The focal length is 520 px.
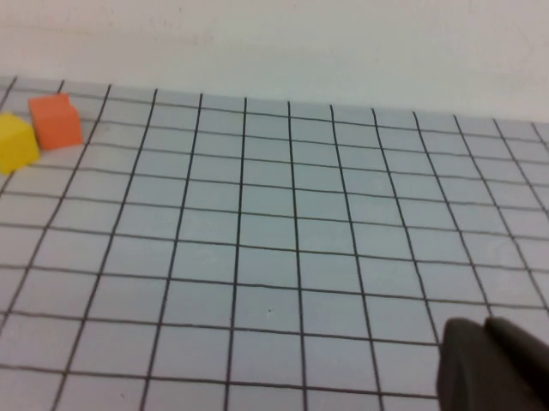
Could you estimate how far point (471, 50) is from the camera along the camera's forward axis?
58.8 cm

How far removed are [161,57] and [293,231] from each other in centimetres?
26.2

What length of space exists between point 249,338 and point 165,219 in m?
0.136

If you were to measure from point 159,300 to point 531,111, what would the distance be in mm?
520

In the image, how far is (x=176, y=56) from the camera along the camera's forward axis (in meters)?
0.574

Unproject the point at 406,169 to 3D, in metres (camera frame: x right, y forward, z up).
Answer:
(0.142, 0.556, 0.050)

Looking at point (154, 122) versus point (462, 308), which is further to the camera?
point (154, 122)

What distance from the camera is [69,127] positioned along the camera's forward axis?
0.490 meters

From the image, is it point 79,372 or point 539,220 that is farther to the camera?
point 539,220

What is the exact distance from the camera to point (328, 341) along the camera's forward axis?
1.246 ft

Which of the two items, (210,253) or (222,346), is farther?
(210,253)

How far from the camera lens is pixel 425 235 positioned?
0.484 m

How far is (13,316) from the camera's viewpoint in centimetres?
35.5

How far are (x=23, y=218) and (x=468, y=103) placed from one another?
0.507 metres

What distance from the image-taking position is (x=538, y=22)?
1.869 ft

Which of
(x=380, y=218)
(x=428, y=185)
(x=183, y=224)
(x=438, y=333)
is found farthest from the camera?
(x=428, y=185)

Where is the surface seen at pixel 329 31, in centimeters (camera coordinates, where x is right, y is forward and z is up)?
(6.1, 56.3, 20.0)

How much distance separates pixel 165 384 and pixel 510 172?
1.457 ft

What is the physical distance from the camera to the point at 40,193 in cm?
44.7

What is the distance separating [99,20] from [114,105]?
86 mm

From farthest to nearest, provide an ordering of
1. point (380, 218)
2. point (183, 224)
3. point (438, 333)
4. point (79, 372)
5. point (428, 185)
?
1. point (428, 185)
2. point (380, 218)
3. point (183, 224)
4. point (438, 333)
5. point (79, 372)

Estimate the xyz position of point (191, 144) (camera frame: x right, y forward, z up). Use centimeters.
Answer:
(-8.3, 53.2, 7.4)

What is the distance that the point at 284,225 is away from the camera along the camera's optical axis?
46.3 centimetres
